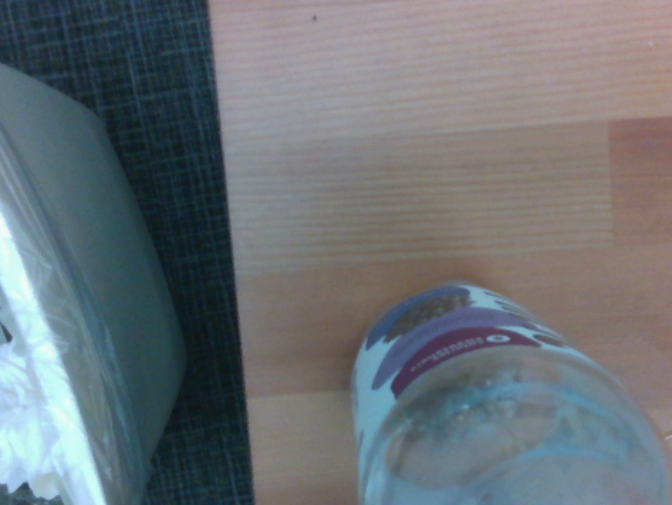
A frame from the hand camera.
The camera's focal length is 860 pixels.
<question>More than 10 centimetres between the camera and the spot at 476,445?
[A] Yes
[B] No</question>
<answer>A</answer>
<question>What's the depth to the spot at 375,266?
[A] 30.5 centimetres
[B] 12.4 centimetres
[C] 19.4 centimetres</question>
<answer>A</answer>
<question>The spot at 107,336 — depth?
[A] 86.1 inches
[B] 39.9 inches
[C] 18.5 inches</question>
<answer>C</answer>
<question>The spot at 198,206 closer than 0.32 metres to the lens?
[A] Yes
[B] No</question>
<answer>B</answer>
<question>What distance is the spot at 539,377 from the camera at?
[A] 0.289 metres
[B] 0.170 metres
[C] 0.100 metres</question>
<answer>B</answer>
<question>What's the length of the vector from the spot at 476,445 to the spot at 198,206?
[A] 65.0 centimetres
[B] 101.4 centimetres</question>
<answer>A</answer>
